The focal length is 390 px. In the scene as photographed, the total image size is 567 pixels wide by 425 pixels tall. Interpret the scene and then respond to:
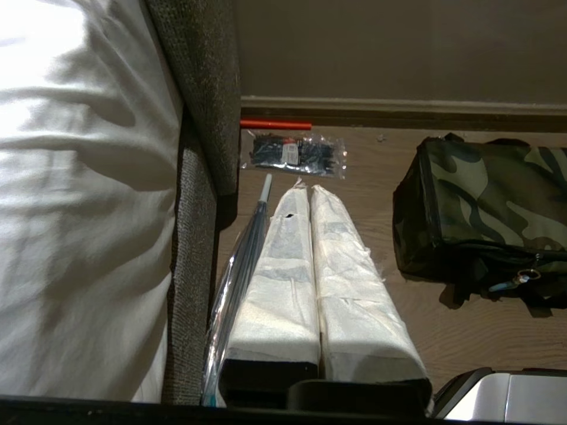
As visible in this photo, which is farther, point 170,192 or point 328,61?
point 328,61

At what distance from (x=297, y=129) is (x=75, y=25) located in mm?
666

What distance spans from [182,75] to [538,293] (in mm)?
680

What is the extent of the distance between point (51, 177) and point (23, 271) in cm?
5.2

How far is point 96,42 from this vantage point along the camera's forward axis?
241 mm

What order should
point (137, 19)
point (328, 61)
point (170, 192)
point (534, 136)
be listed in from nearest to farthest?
point (137, 19) < point (170, 192) < point (328, 61) < point (534, 136)

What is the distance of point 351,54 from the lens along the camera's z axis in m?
0.71

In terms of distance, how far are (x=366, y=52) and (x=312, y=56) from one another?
0.10 metres

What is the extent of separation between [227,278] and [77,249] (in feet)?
1.59

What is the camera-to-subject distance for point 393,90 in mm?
797

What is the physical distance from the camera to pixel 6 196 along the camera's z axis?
7.02 inches

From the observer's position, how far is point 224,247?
764mm

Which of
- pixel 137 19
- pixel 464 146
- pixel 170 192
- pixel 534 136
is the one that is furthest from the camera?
pixel 534 136

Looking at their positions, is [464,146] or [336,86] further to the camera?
[336,86]

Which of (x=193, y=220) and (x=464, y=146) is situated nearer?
(x=193, y=220)

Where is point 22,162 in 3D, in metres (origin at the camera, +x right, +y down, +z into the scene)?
(-0.133, -0.025, 0.189)

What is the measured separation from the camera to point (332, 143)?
857 mm

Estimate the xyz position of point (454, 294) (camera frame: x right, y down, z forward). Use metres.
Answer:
(0.323, 0.155, 0.729)

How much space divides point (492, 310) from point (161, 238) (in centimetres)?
64.1

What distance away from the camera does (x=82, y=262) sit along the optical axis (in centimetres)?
22.0

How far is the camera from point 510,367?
0.68 metres

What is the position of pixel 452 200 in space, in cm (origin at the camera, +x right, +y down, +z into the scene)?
(26.6, -1.8, 60.9)

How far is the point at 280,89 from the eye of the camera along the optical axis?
0.80m
